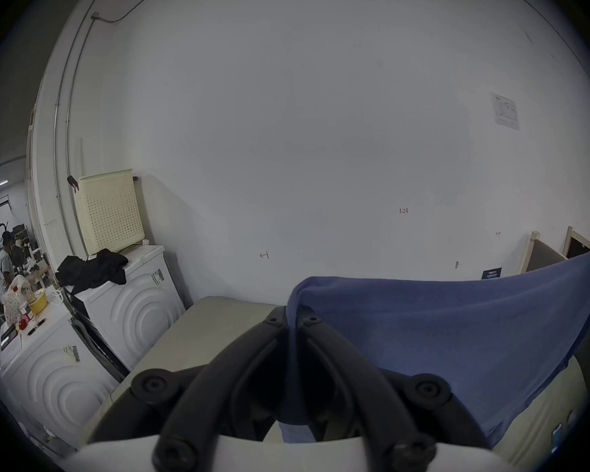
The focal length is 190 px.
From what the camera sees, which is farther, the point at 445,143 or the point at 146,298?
the point at 146,298

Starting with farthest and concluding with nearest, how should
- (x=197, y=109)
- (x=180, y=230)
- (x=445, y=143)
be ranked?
1. (x=180, y=230)
2. (x=197, y=109)
3. (x=445, y=143)

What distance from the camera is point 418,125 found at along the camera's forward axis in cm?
58.8

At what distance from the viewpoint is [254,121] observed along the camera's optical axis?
0.71 metres

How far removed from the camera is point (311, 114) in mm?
666

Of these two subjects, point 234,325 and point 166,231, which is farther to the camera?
point 166,231

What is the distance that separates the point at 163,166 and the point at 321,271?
1.04 m

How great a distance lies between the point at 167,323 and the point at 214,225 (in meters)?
0.66

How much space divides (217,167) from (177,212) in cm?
39.0

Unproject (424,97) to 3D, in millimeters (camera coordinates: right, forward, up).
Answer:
(534, 533, 561)

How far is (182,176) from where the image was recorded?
87.6 cm

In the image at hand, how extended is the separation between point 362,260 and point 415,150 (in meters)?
0.53

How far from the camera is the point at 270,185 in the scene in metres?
0.81

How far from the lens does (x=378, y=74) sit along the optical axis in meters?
0.54

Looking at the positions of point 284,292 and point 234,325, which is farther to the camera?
point 284,292

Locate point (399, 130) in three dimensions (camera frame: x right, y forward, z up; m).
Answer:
(0.415, 0.617, 0.412)

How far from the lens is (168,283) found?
0.96m

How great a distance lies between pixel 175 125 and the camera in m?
0.78

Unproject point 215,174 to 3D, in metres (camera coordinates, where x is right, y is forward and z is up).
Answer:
(-0.376, 0.837, 0.290)

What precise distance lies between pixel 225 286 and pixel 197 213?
0.45 m

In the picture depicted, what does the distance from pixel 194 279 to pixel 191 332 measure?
42.8 cm

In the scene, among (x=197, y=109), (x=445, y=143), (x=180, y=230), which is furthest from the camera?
(x=180, y=230)

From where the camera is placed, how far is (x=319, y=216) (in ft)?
2.66
